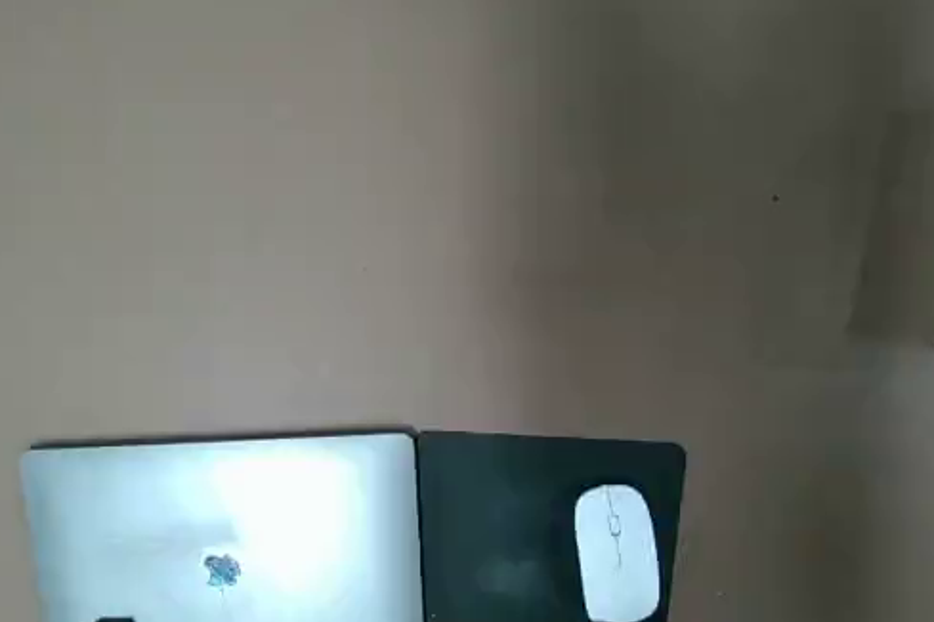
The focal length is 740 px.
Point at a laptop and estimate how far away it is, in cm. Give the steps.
Location: (258, 558)
Opposite edges: (39, 577), (419, 561)
Size in pixels = √((419 - 39)² + (577 - 561)²) = 380 px
Real size ≈ 30.1 cm
Distance from the camera = focal length × real size / size in pixels = 740 × 30.1 / 380 = 58.6 cm
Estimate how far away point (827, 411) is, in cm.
55.6
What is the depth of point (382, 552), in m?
0.572
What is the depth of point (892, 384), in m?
0.552
